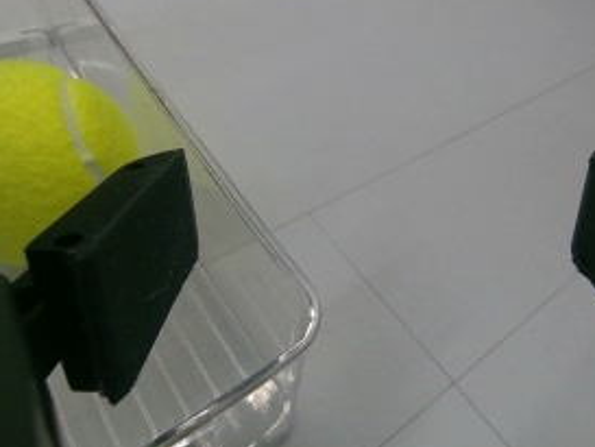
(1) I need to know which is nearer the camera, the spot at (5, 432) or the spot at (290, 358). Tell me briefly.
Solution: The spot at (5, 432), I think.
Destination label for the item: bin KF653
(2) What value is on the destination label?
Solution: The destination label has the value KF653.
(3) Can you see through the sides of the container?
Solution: Yes, the container is see-through.
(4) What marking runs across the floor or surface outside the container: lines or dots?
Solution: Lines
(5) Depth estimate for the bin at (251, 284), please. Tell me briefly.
Solution: Maybe 18.4cm.
(6) Quick sanity check: the spot at (57, 57) more than 11cm out from the camera? Yes or no?
Solution: Yes.
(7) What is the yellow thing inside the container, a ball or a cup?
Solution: Ball
